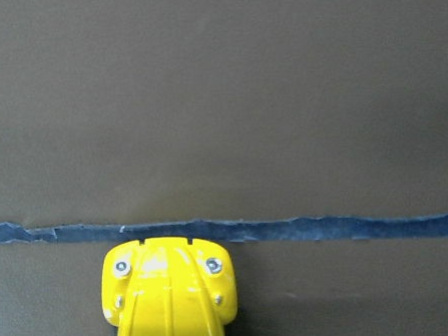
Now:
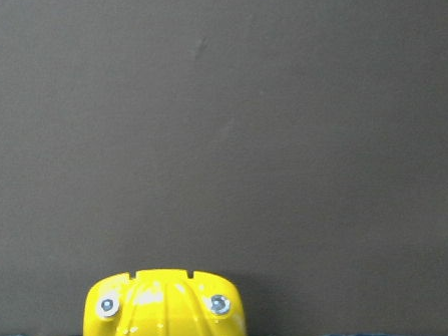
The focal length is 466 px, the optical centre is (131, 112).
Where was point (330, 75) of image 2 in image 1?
out of view
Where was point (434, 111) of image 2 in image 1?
out of view
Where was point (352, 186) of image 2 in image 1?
[331, 78]
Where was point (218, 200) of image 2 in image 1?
[194, 95]
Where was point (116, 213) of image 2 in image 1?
[91, 110]
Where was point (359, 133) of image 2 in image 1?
[344, 23]
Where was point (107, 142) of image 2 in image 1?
[78, 39]
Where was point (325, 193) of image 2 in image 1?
[303, 85]
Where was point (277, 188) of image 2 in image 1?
[253, 81]
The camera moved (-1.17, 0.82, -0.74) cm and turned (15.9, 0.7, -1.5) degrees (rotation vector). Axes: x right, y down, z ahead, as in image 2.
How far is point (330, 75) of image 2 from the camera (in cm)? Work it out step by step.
Match in image 1: out of view, so can't triangulate
Estimated depth ≈ 16.6 cm
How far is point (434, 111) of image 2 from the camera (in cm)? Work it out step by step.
Match in image 1: out of view, so can't triangulate
Estimated depth ≈ 16.3 cm
